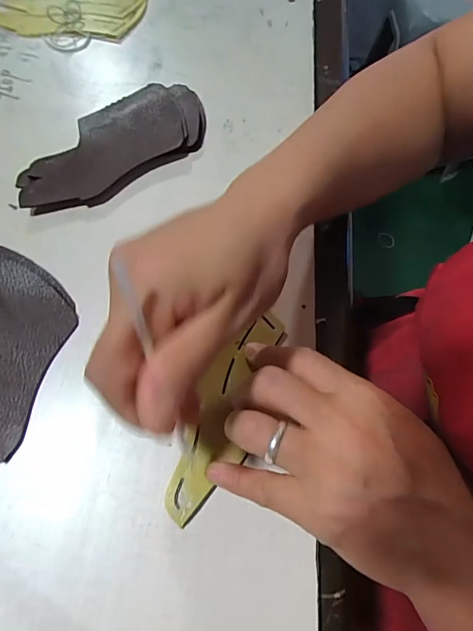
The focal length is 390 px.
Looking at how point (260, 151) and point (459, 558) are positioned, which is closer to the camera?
point (459, 558)

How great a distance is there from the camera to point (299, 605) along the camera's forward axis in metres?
0.200

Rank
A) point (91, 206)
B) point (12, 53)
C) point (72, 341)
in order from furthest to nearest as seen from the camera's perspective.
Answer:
point (12, 53) → point (91, 206) → point (72, 341)

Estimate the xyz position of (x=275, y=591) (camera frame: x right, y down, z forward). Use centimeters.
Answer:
(2.0, 14.3, 20.3)

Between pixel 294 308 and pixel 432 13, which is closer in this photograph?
pixel 294 308

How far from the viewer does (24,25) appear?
387mm

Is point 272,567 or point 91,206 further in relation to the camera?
point 91,206

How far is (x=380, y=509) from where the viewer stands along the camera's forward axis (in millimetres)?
167

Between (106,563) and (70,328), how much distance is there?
0.139 m

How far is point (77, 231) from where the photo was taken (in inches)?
11.50

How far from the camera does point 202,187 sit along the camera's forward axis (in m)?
0.320

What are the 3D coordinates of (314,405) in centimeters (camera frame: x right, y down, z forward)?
(3.8, 4.3, 18.7)

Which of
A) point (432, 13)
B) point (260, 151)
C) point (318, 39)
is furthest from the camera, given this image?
point (432, 13)

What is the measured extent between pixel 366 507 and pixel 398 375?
7.14 inches

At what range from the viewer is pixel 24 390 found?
0.239m

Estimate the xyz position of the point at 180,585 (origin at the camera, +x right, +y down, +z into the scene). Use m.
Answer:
(-0.029, 0.141, 0.204)

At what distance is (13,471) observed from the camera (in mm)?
220

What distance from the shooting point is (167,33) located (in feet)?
1.295

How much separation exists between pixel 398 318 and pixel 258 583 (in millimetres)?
277

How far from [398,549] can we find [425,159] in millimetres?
240

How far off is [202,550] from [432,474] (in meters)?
0.125

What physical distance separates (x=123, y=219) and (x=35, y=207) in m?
0.064

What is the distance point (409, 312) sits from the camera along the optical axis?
1.288ft
